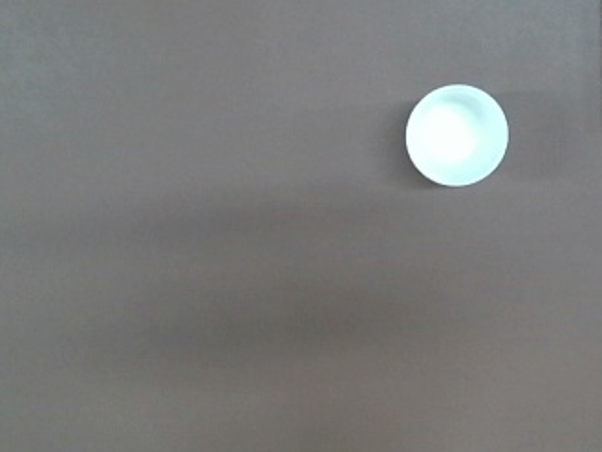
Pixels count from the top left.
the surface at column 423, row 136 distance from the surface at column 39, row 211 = 0.364 meters
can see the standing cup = yes
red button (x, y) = not in the image
